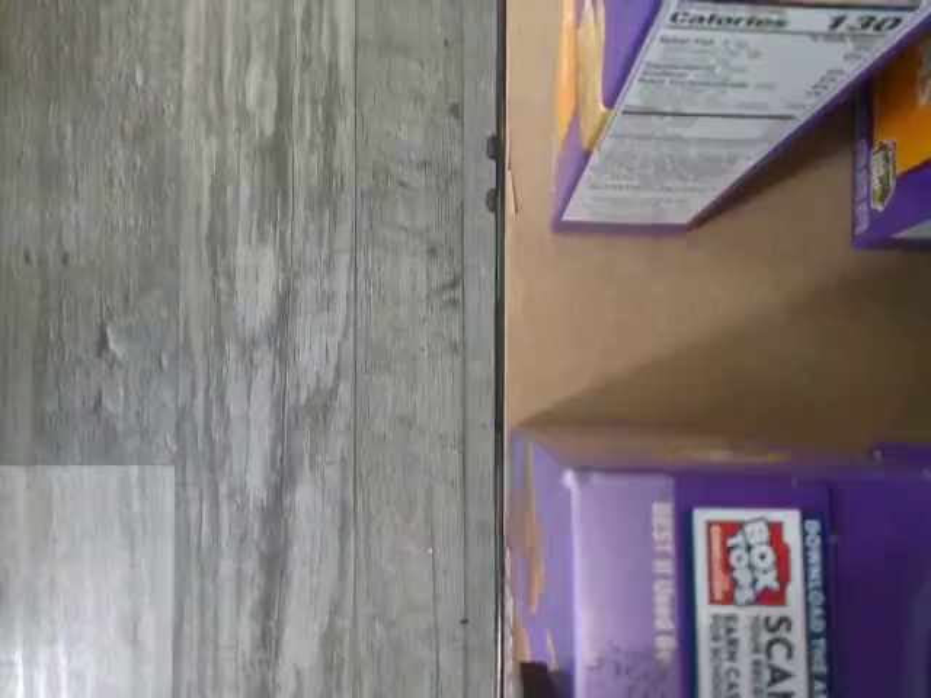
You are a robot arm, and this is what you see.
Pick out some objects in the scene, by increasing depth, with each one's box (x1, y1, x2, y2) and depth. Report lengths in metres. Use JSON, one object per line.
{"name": "purple cardboard box", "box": [553, 0, 931, 233], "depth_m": 0.181}
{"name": "purple cardboard box", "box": [852, 33, 931, 249], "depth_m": 0.279}

